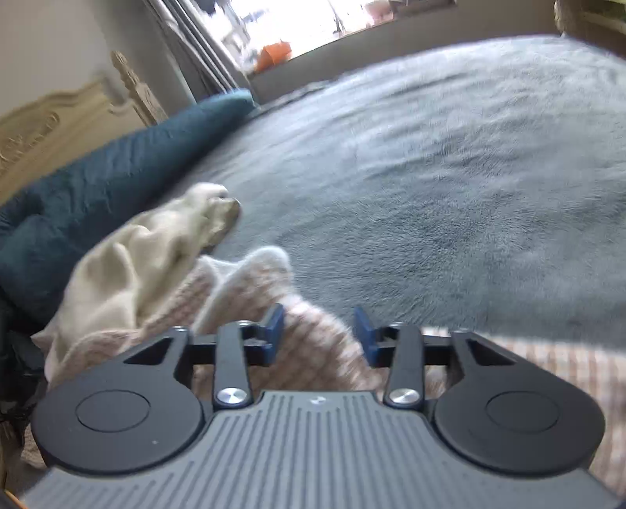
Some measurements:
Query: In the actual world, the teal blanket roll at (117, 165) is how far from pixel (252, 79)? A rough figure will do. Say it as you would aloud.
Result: One hundred twenty-one centimetres.
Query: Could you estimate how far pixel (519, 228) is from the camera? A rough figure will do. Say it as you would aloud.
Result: Twenty-one centimetres.
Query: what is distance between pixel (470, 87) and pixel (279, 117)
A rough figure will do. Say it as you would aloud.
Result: Sixty centimetres.
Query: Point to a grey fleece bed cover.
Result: (430, 176)
